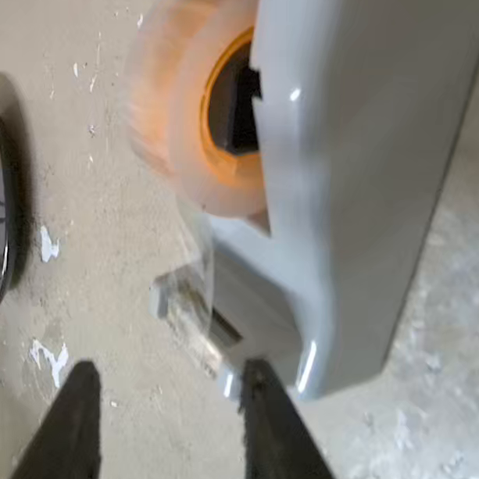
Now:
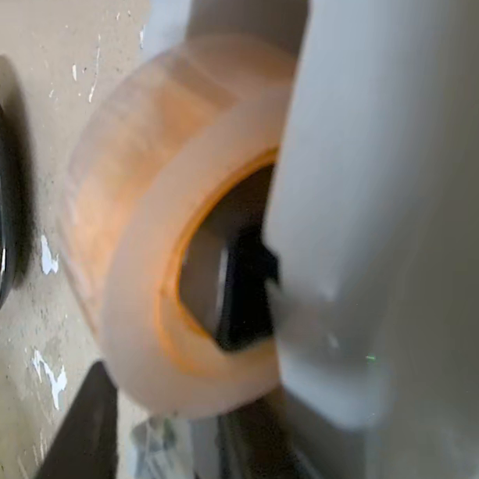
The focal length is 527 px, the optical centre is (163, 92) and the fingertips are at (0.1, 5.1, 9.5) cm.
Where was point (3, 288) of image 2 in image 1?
[2, 283]
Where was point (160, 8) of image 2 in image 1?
out of view
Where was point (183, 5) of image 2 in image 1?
out of view
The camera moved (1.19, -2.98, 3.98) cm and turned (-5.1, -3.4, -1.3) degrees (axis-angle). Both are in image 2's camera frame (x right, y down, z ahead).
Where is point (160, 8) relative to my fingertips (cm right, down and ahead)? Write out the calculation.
In image 1: out of view, so can't triangulate
Depth ≈ 8.1 cm
Right of the camera = (x − centre x) × depth ÷ focal length = (160 − 163) × 8.1 ÷ 527 = 0.0 cm
Down from the camera = (y − centre y) × depth ÷ focal length = (8 − 92) × 8.1 ÷ 527 = -1.3 cm
Offset = (right, down, depth) − fingertips = (0.0, -1.3, 8.1) − (0.1, 5.1, 9.5) = (-0.1, -6.4, -1.4) cm
If I closed now, would that point be between the fingertips? no
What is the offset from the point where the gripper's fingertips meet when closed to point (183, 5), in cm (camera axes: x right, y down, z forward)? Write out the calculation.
In image 1: out of view, so can't triangulate
Depth ≈ 7.6 cm
Right of the camera = (x − centre x) × depth ÷ focal length = (183 − 163) × 7.6 ÷ 527 = 0.3 cm
Down from the camera = (y − centre y) × depth ÷ focal length = (5 − 92) × 7.6 ÷ 527 = -1.3 cm
Offset = (right, down, depth) − fingertips = (0.3, -1.3, 7.6) − (0.1, 5.1, 9.5) = (0.2, -6.4, -1.9) cm
If I closed now, would that point be between the fingertips? no
